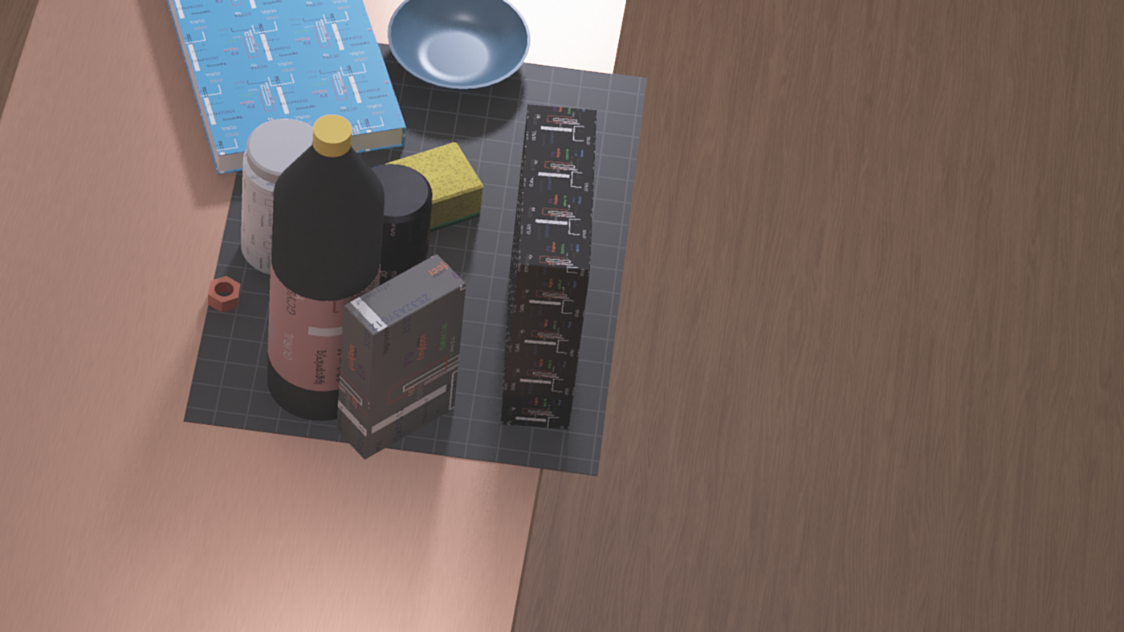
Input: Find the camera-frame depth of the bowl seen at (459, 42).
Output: 348cm
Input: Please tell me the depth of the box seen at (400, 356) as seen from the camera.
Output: 310cm
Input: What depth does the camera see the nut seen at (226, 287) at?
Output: 327cm
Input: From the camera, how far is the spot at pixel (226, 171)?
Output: 336cm
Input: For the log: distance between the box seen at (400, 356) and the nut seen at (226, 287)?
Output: 24cm
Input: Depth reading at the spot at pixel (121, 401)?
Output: 320cm
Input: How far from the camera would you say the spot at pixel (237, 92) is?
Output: 339cm
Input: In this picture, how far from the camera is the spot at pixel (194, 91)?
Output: 342cm
